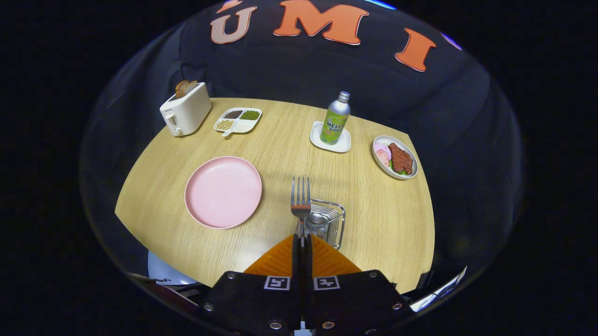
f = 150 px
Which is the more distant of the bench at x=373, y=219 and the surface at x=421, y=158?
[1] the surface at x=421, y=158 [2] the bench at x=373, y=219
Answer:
[1] the surface at x=421, y=158
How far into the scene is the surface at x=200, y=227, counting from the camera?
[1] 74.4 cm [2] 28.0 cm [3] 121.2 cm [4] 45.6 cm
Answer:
[2] 28.0 cm
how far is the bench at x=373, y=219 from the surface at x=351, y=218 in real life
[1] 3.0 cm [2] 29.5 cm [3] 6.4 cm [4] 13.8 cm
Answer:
[3] 6.4 cm
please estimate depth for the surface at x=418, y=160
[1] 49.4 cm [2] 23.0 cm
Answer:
[1] 49.4 cm
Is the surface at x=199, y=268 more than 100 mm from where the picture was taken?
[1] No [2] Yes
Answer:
[2] Yes
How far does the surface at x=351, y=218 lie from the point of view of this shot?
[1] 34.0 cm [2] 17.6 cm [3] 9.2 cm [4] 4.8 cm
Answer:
[1] 34.0 cm
